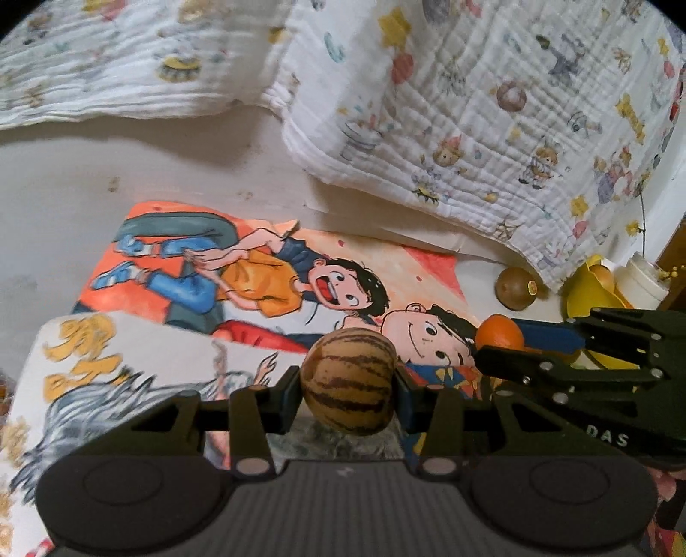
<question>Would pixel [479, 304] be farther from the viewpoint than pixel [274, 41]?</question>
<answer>Yes.</answer>
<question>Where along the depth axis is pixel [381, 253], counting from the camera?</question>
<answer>0.351 metres.</answer>
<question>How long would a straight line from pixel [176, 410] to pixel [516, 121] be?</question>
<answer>0.346 metres.</answer>
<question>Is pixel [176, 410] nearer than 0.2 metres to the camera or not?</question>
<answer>Yes.</answer>
